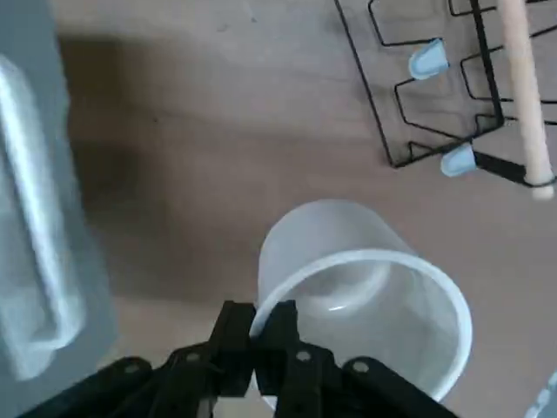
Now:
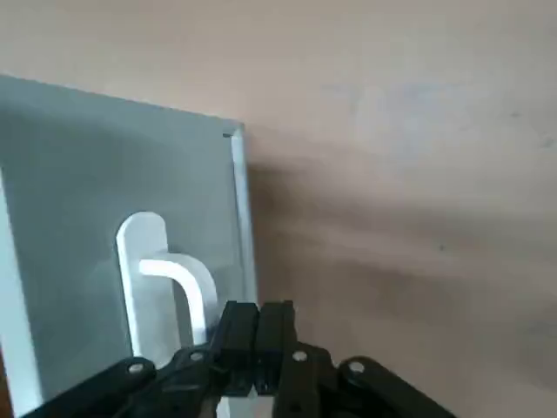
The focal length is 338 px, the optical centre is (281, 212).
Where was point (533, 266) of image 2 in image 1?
[223, 136]
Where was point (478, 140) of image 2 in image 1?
[173, 21]
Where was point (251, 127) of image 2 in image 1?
out of view
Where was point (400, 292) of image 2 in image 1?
[129, 162]
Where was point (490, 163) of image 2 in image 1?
[184, 43]
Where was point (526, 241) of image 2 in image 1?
[217, 115]
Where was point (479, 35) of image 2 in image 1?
out of view
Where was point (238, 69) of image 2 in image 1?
out of view
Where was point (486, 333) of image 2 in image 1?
[198, 193]
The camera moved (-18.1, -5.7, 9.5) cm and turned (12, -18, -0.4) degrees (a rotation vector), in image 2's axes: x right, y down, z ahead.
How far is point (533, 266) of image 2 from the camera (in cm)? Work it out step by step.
In image 1: (223, 136)
Lens distortion: small
With the camera's turn undone = (223, 136) rotated by (-12, 18, 0.4) degrees = (331, 209)
Parallax in x = 331 - 533 = -202 px
Pixels from centre = 331 - 281 = 50 px
Depth = (focal length * move right - pixels from centre * move ahead) / parallax = (338 * (-18.1) - 50 * 9.5) / (-202) = (-6117.8 - 475) / (-202) = -6592.8 / (-202) = 32.6 cm
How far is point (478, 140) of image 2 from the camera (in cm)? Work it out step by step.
In image 1: (173, 21)
Lens distortion: small
With the camera's turn undone = (173, 21) rotated by (-12, 18, 0.4) degrees = (288, 112)
Parallax in x = 288 - 478 = -190 px
Pixels from centre = 288 - 281 = 7 px
Depth = (focal length * move right - pixels from centre * move ahead) / parallax = (338 * (-18.1) - 7 * 9.5) / (-190) = (-6117.8 - 66.5) / (-190) = -6184.3 / (-190) = 32.5 cm
